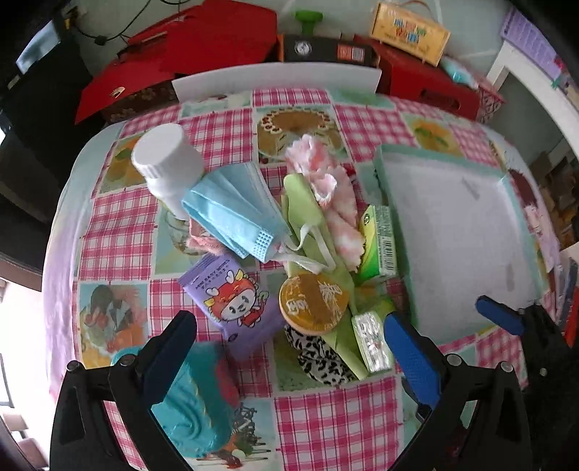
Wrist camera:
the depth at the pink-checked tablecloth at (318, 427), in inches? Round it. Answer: 6 inches
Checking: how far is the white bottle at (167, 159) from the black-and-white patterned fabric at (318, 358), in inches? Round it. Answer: 8 inches
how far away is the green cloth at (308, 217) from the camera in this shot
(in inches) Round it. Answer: 7 inches
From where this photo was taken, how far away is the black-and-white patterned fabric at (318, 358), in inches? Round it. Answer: 6 inches
